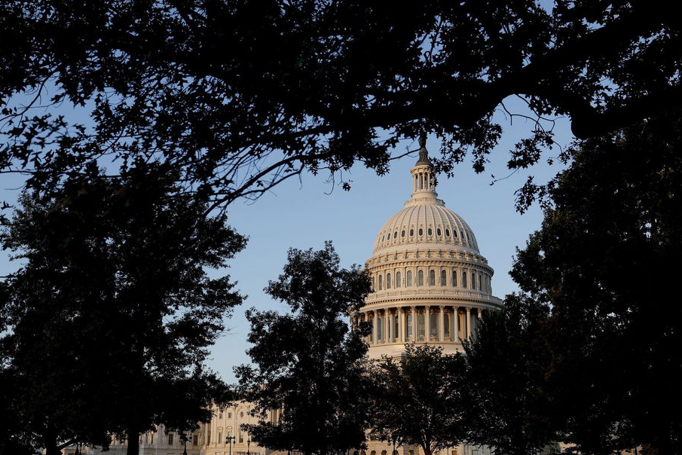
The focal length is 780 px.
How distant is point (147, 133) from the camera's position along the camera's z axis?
12.0 meters

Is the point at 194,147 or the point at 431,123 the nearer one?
the point at 194,147

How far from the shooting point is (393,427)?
65920mm

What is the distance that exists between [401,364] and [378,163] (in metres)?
56.1

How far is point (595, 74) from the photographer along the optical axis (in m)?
16.5

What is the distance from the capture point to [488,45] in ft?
45.2

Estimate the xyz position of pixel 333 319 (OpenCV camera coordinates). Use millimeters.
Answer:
(-428, 5208, 43756)

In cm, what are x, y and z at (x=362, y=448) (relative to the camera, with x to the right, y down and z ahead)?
(130, 1320, 4618)

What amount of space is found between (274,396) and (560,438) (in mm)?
15441

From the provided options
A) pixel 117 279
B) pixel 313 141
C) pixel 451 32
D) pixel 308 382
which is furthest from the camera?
pixel 308 382

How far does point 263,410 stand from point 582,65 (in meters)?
32.8

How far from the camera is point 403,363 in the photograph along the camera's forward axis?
227ft

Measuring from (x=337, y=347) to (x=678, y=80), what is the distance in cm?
3046

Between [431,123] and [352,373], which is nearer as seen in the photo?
[431,123]

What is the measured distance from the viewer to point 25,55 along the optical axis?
37.6 ft

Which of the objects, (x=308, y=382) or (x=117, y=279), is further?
(x=308, y=382)

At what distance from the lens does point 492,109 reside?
11.4 m

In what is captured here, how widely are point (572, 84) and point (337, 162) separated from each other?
5.08 metres

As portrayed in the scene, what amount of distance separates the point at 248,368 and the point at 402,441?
1129 inches

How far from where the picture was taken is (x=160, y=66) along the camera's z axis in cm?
1238

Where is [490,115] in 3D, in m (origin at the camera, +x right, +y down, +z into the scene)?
(3.15, -2.36, 16.57)

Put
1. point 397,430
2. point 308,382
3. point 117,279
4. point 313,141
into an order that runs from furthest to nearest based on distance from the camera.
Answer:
1. point 397,430
2. point 308,382
3. point 117,279
4. point 313,141

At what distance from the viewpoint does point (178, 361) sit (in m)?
40.1
